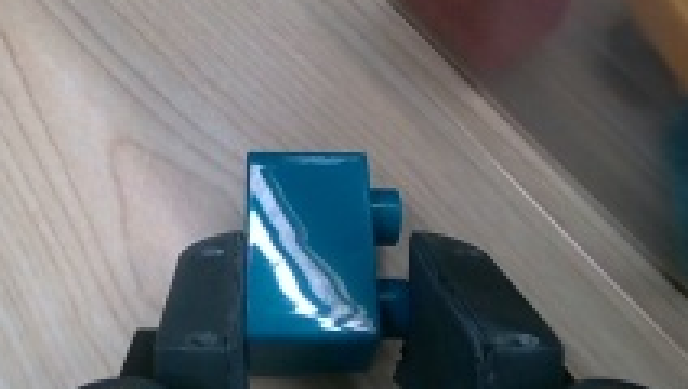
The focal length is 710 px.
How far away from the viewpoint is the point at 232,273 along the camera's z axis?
84 millimetres

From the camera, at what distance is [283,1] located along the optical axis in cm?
15.3

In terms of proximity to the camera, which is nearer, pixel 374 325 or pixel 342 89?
pixel 374 325

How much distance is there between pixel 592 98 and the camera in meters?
0.138

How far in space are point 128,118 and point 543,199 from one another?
0.079 meters

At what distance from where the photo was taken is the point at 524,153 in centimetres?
13.6

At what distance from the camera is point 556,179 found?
0.133 m

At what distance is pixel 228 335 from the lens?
0.072 metres

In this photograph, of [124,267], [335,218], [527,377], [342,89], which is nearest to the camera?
[527,377]

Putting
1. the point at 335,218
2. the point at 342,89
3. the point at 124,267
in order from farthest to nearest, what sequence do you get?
the point at 342,89 → the point at 124,267 → the point at 335,218

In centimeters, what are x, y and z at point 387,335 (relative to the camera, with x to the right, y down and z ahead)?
(0.5, 1.8, 9.1)

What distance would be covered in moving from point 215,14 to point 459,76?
0.052m

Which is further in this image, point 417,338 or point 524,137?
point 524,137

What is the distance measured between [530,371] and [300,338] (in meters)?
0.027

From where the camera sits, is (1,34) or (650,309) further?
(1,34)

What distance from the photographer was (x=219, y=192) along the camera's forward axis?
12.7cm

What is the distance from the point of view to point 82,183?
12.6cm

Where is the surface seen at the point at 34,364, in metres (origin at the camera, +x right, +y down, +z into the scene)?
(-0.050, 0.027, 0.108)

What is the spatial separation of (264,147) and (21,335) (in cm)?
5.5

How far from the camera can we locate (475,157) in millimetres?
135

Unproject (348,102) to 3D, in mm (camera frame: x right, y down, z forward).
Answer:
(0, -18, 140)
